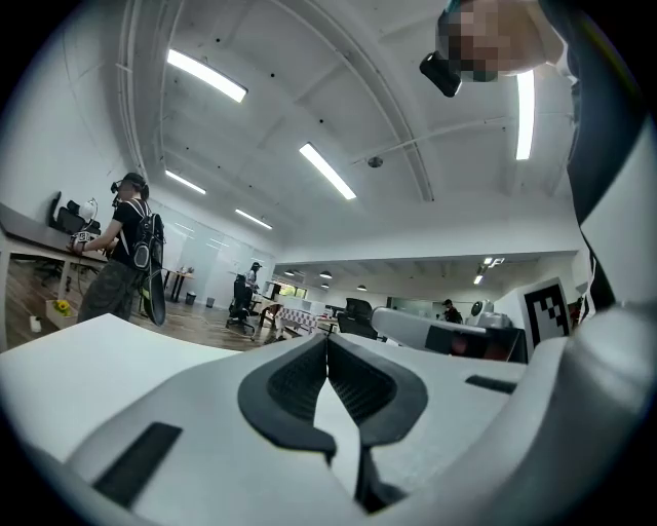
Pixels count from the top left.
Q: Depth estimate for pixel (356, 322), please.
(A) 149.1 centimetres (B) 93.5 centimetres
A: A
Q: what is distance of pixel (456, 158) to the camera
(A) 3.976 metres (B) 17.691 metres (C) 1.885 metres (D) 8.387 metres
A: C
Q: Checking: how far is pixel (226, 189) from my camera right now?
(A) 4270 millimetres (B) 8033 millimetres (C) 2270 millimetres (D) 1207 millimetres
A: A
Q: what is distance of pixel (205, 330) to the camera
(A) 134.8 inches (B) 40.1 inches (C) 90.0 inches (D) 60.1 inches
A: C
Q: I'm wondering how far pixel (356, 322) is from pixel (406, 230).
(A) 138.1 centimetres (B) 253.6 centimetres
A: B
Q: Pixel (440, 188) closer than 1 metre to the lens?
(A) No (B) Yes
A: A
